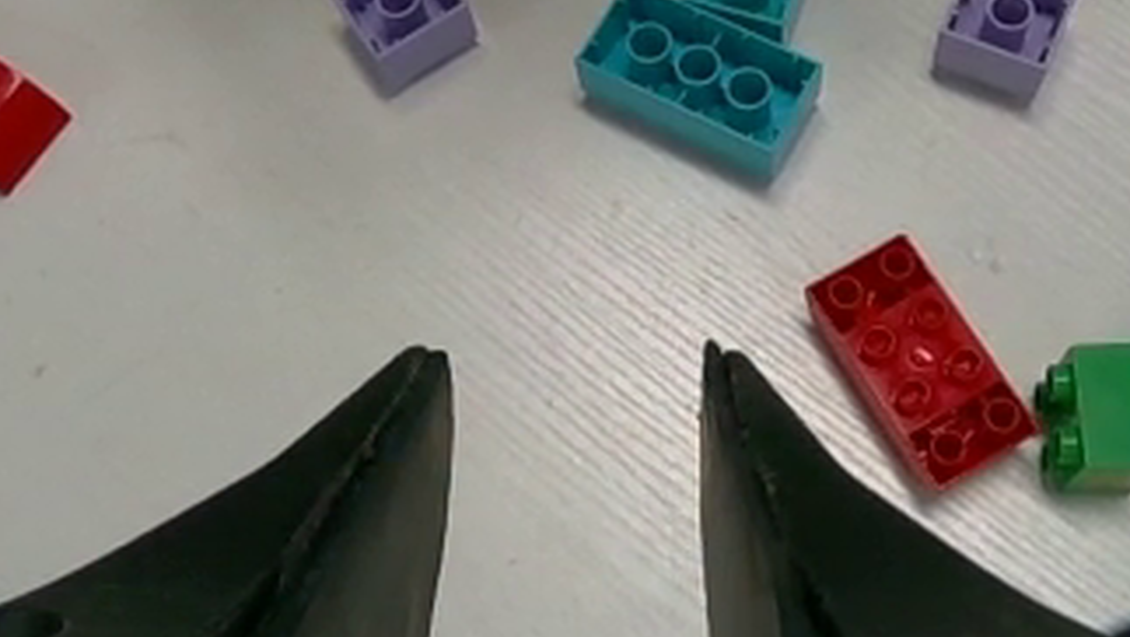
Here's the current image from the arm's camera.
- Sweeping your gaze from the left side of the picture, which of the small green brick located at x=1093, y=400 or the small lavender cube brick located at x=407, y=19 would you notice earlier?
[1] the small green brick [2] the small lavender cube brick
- [2] the small lavender cube brick
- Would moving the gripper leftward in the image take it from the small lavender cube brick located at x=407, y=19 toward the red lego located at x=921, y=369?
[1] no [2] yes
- [1] no
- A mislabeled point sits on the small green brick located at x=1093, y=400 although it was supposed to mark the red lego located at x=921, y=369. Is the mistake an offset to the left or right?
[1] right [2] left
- [1] right
